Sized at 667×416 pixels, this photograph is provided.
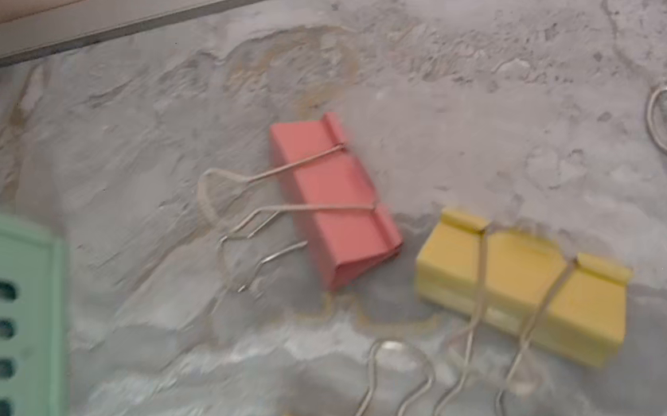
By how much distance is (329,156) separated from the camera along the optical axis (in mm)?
173

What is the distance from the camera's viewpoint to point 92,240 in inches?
7.99

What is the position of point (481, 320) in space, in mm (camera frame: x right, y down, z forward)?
(41, 30, 158)

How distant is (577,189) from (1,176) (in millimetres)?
226

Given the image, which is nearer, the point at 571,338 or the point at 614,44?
the point at 571,338

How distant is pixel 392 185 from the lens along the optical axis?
177 mm

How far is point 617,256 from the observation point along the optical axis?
156mm

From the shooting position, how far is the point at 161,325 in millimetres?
186

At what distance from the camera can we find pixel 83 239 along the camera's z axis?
204 millimetres

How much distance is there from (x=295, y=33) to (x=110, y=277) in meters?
0.112

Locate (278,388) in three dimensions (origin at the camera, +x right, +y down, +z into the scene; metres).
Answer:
(-0.019, 0.053, 0.170)

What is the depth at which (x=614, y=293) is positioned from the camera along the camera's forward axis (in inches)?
5.69

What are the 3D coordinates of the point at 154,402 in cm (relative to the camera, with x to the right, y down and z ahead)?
(-6.2, 6.1, 17.9)

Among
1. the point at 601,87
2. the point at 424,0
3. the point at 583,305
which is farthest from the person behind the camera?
the point at 424,0

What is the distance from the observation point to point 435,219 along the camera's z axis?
6.72 inches

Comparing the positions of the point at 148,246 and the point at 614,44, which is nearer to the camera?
the point at 614,44

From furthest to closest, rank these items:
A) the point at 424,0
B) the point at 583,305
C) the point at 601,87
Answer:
1. the point at 424,0
2. the point at 601,87
3. the point at 583,305

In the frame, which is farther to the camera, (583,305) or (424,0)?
(424,0)

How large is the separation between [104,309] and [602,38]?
189mm

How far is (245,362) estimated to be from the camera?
175mm

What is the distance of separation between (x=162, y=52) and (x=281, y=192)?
0.084 metres

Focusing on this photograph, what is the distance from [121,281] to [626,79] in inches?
7.09

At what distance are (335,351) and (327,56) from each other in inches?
3.88
